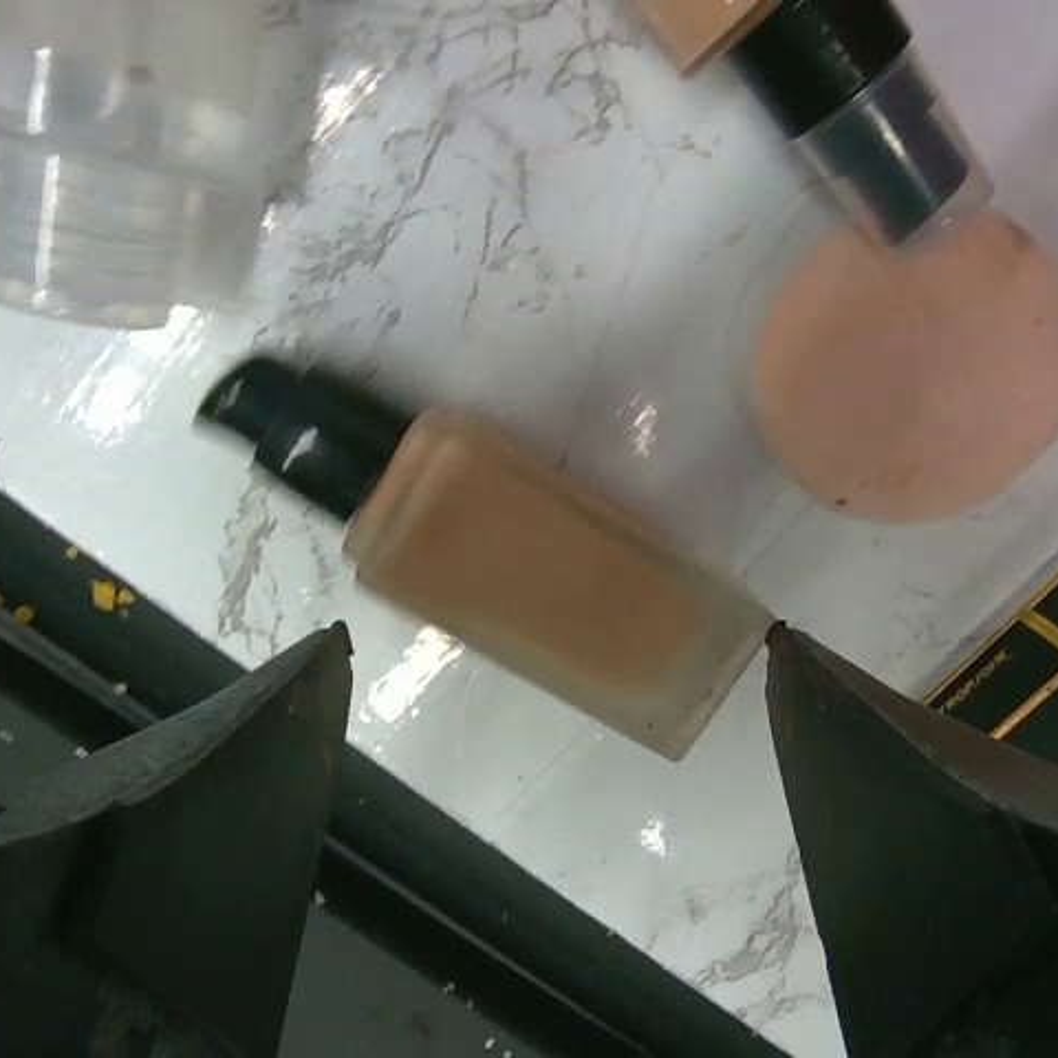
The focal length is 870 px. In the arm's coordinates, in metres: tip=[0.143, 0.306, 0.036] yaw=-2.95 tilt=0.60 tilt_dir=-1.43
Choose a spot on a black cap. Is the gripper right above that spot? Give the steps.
Black cap: pixel (329, 435)
Going straight down, the gripper lands at: (555, 651)
Gap right in the image ≈ -0.038 m
Gap up in the image ≈ 0.037 m
Image right, in the arm's axes = (cos(yaw), sin(yaw)) = (cos(-2.95), sin(-2.95)) = (-0.982, -0.190)
Image up, in the arm's axes = (-sin(yaw), cos(yaw)) = (0.190, -0.982)
Move = gap right × image right + gap up × image up = -0.038 × (-0.982, -0.190) + 0.037 × (0.190, -0.982) = (0.044, -0.029) m
Target = tip + move = (0.143, 0.306) + (0.044, -0.029) = (0.187, 0.277) m
Distance to move = √(0.044² + (-0.029)²) = 0.053 m
Lined up (within 0.02 m)? 0.053 ≥ 0.02, so no
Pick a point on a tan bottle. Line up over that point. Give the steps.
Tan bottle: pixel (486, 541)
Going straight down, the gripper lands at: (555, 651)
Gap right in the image ≈ -0.010 m
Gap up in the image ≈ 0.021 m
Image right, in the arm's axes = (cos(yaw), sin(yaw)) = (cos(-2.95), sin(-2.95)) = (-0.982, -0.190)
Image up, in the arm's axes = (-sin(yaw), cos(yaw)) = (0.190, -0.982)
Move = gap right × image right + gap up × image up = -0.010 × (-0.982, -0.190) + 0.021 × (0.190, -0.982) = (0.014, -0.019) m
Target = tip + move = (0.143, 0.306) + (0.014, -0.019) = (0.157, 0.287) m
Distance to move = √(0.014² + (-0.019)²) = 0.024 m
Lined up before moving (within 0.02 m)? 0.024 ≥ 0.02, so no
